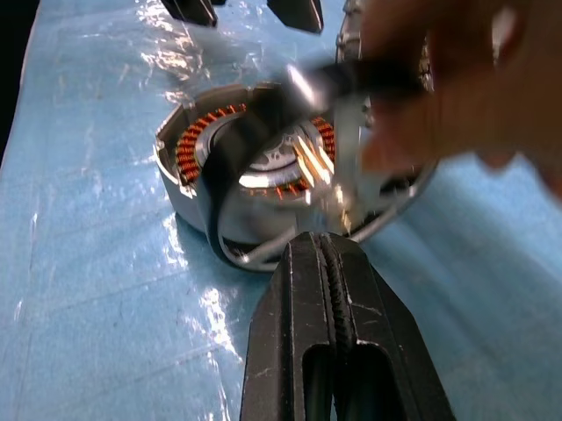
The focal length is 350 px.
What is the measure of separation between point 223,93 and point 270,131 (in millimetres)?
119

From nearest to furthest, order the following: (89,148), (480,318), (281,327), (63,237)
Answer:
(281,327), (480,318), (63,237), (89,148)

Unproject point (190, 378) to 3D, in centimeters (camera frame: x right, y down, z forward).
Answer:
(-3.2, 6.2, 12.7)

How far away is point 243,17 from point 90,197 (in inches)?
10.08

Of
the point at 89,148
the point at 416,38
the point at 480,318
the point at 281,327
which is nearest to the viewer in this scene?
the point at 281,327

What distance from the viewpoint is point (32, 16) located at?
0.341 metres

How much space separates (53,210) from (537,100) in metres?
0.204

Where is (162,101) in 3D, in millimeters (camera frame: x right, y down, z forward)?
(-81, -78, 246)

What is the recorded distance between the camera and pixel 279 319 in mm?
65

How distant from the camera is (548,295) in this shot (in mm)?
152

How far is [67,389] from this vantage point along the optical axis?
0.124 m

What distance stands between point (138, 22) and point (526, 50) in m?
0.359

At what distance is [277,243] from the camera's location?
134mm

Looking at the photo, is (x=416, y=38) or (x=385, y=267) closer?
(x=416, y=38)

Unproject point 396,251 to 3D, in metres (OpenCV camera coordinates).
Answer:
(0.057, 0.019, 0.166)

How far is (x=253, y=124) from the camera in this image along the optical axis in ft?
0.255

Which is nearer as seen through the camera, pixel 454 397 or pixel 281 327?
pixel 281 327

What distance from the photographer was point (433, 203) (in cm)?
18.7

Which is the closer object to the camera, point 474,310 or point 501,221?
point 474,310

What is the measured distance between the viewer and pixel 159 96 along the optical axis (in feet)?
0.823

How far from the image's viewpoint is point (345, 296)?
0.222 feet

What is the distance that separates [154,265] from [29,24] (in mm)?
321

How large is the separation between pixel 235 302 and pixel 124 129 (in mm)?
145
